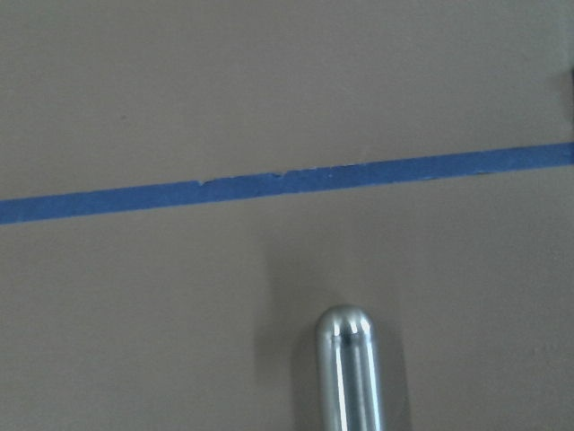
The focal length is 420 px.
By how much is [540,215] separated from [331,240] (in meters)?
0.091

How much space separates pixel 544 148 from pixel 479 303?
73 millimetres

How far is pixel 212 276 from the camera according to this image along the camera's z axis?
6.95 inches

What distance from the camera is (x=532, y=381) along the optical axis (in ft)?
0.592

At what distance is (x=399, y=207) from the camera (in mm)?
179

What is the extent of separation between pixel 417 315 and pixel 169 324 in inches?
4.15

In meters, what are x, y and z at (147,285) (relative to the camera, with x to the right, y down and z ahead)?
(-0.059, 0.029, 0.176)

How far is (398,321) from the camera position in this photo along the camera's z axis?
178 millimetres

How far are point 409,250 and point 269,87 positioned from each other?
0.091m

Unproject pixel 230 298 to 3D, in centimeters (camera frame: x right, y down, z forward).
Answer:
(-2.4, 3.4, 17.7)

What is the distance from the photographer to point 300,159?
0.177m

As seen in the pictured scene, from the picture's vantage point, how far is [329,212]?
17.8 centimetres

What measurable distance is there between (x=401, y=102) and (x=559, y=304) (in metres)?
0.111

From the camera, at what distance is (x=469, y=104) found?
0.589 feet

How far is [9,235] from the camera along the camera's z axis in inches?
6.86

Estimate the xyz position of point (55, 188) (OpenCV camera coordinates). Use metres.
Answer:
(-0.097, -0.013, 0.175)

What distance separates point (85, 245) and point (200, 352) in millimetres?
66

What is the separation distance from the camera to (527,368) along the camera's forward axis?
180 mm
